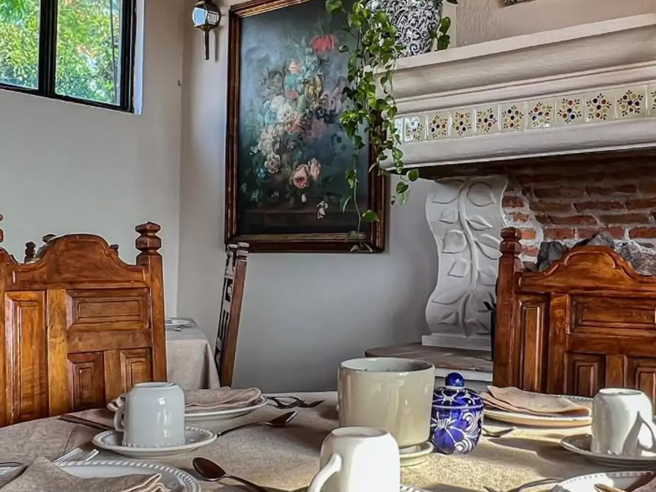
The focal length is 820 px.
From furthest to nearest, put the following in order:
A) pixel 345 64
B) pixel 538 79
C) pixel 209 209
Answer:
pixel 209 209 > pixel 345 64 > pixel 538 79

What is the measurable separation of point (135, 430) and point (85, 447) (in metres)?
0.07

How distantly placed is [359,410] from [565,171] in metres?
2.24

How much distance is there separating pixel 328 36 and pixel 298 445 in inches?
128

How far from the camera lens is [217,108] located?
15.2ft

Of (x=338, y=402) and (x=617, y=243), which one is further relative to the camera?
(x=617, y=243)

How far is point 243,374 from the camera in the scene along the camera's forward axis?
14.3 feet

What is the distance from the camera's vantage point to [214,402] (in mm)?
1292

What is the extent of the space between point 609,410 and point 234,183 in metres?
3.61

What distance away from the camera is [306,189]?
13.5 feet

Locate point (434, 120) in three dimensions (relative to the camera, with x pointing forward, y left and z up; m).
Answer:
(2.95, -0.39, 0.46)

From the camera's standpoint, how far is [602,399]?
39.5 inches

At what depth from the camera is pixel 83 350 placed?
151 cm

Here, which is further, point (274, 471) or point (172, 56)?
point (172, 56)

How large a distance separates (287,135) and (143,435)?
10.7ft

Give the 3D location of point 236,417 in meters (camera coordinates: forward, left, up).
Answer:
(1.25, 0.13, -0.25)

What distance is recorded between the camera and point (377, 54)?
3029 mm

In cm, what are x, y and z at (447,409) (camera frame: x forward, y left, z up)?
(103, -15, -20)

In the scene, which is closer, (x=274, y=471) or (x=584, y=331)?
(x=274, y=471)

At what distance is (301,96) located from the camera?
4.14 meters

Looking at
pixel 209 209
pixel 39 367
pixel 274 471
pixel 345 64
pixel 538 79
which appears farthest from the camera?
pixel 209 209

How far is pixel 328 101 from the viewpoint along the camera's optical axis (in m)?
4.02

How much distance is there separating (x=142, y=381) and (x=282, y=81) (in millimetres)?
2863
